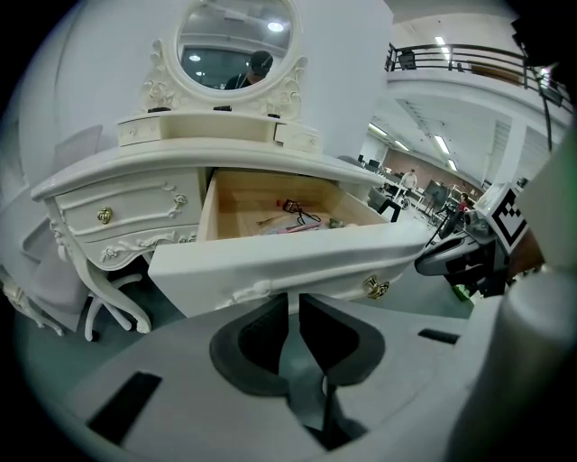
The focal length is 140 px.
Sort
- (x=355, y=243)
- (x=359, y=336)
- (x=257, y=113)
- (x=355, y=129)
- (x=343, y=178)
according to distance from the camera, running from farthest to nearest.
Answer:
(x=355, y=129), (x=257, y=113), (x=343, y=178), (x=355, y=243), (x=359, y=336)

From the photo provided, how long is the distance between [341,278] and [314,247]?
50 mm

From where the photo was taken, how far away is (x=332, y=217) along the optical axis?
14.35 inches

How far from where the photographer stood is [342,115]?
584mm

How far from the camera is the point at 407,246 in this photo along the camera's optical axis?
14.0 cm

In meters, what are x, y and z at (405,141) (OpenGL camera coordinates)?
(4.130, 3.135, -3.519)

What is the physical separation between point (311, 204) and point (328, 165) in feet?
0.50

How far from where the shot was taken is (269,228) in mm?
261

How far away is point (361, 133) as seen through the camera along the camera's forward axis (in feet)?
2.27

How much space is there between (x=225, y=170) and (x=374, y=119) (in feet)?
16.88

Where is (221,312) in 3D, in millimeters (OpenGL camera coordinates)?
(-41, -50, -68)

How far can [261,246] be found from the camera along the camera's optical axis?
0.10m

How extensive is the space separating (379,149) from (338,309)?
645.1 cm

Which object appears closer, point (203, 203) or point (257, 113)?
point (203, 203)

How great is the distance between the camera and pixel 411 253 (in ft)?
0.49

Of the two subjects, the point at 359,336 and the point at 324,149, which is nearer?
the point at 359,336

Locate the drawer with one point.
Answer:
(289, 256)

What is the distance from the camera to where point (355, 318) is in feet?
0.20

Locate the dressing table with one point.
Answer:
(135, 171)
